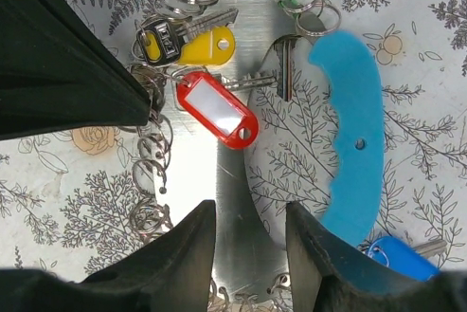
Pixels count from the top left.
In a pixel editor, which arrow, left or right, would you hold to drag a marker placed on the yellow tag seen at (213,48) over to the light-blue strap seen at (344,58)? -> right
Would pushing the yellow tag seen at (213,48) to the left, as seen from the camera, move it toward the light-blue strap seen at (344,58)? -> no
